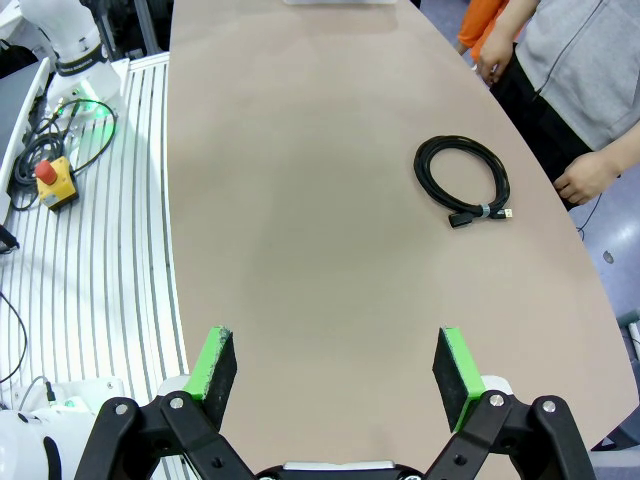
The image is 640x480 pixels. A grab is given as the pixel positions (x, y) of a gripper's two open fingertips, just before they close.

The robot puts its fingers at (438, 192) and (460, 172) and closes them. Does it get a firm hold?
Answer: No

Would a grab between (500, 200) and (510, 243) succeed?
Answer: No

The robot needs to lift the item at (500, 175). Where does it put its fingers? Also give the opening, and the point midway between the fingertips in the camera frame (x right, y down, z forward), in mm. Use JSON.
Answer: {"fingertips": [[416, 198], [442, 178]], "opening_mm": 60, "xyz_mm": [155, -83, 490]}

